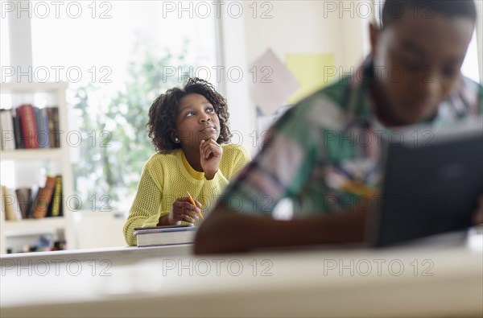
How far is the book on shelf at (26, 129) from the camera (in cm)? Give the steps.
Edge pixels: (24, 104), (31, 148)
Actual size ≈ 25.9 cm
Size in pixels = √((31 - 24)² + (148 - 104)²) = 45 px
Focal length ≈ 700 px
Distance = focal length · actual size / size in pixels = 700 · 25.9 / 45 = 402.9 cm
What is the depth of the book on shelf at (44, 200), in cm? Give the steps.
Edge pixels: (51, 176), (37, 218)
Actual size ≈ 25.8 cm
Size in pixels = √((51 - 37)² + (218 - 176)²) = 44 px
Distance = focal length · actual size / size in pixels = 700 · 25.8 / 44 = 410.5 cm
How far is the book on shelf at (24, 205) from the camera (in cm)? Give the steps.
Edge pixels: (23, 188), (25, 218)
Actual size ≈ 17.4 cm
Size in pixels = √((25 - 23)² + (218 - 188)²) = 30 px
Distance = focal length · actual size / size in pixels = 700 · 17.4 / 30 = 406.0 cm
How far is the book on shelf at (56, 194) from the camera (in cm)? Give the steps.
Edge pixels: (57, 175), (54, 216)
Actual size ≈ 24.1 cm
Size in pixels = √((57 - 54)² + (216 - 175)²) = 41 px
Distance = focal length · actual size / size in pixels = 700 · 24.1 / 41 = 411.5 cm
